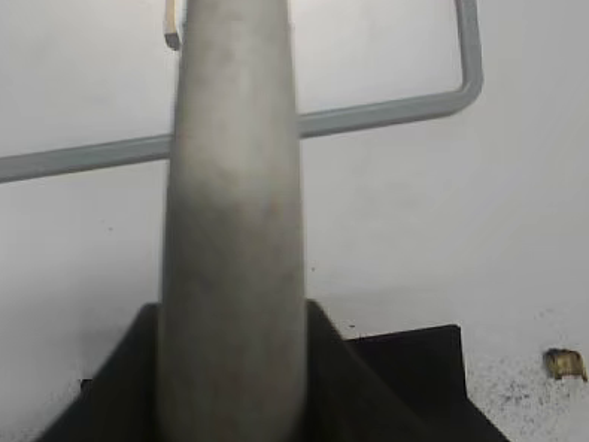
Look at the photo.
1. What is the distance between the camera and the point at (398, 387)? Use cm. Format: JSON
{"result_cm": 31.3}
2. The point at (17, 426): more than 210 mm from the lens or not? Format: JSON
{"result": true}
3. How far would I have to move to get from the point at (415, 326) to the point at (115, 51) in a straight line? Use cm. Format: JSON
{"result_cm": 16.7}
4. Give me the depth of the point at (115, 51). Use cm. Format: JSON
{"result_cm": 27.9}
